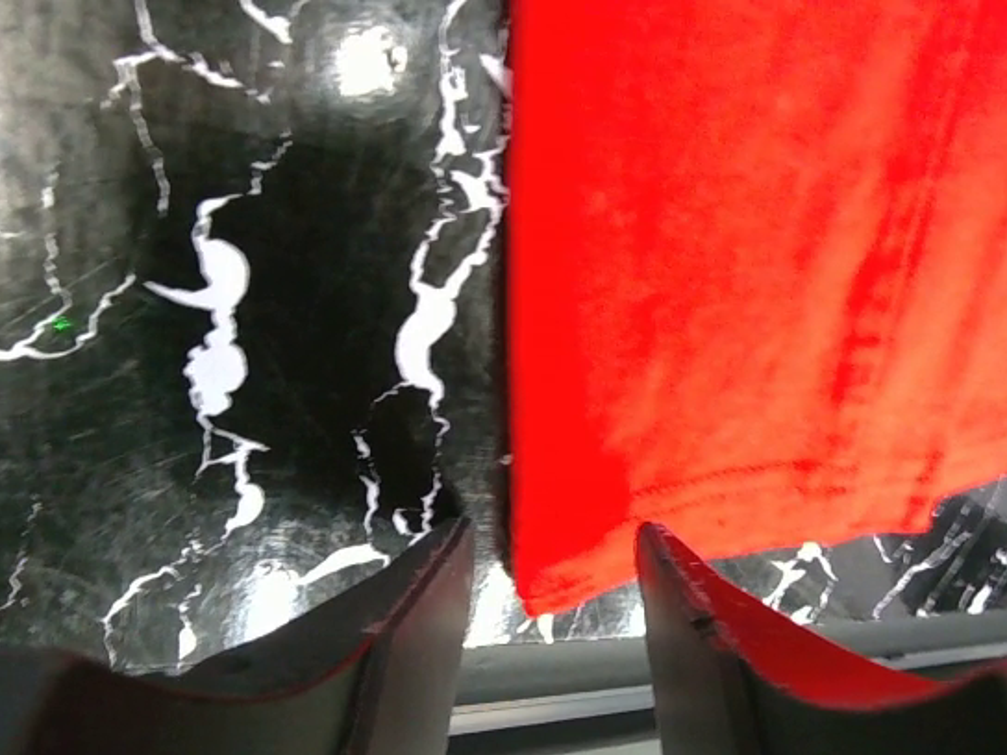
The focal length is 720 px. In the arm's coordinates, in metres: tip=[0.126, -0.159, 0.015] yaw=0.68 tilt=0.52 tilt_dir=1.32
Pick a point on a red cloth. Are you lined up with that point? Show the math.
Red cloth: at (828, 241)
Going straight down, the gripper lands at: (537, 527)
Error right in the picture ≈ 0.065 m
Error up in the picture ≈ 0.054 m
Picture right, in the arm's axes = (cos(yaw), sin(yaw)) = (cos(0.68), sin(0.68)) = (0.778, 0.629)
Picture up, in the arm's axes = (-sin(yaw), cos(yaw)) = (-0.629, 0.778)
Move = error right × picture right + error up × picture up = 0.065 × (0.778, 0.629) + 0.054 × (-0.629, 0.778) = (0.017, 0.083) m
Target = tip + move = (0.126, -0.159) + (0.017, 0.083) = (0.143, -0.076) m
Distance to move = √(0.017² + 0.083²) = 0.085 m
Lined up (within 0.02 m)? 0.085 ≥ 0.02, so no
